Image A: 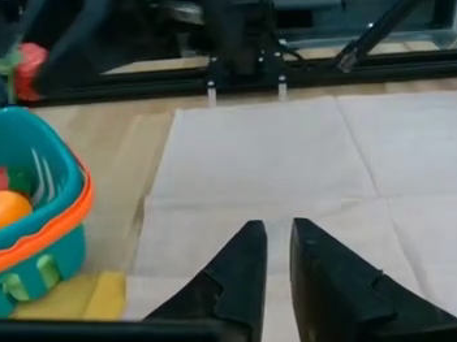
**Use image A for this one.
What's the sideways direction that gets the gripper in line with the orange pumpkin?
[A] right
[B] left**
[B] left

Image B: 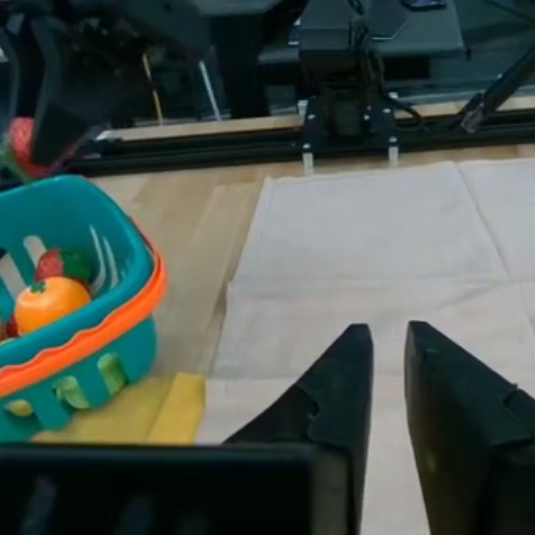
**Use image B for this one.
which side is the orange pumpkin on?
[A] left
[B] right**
[A] left

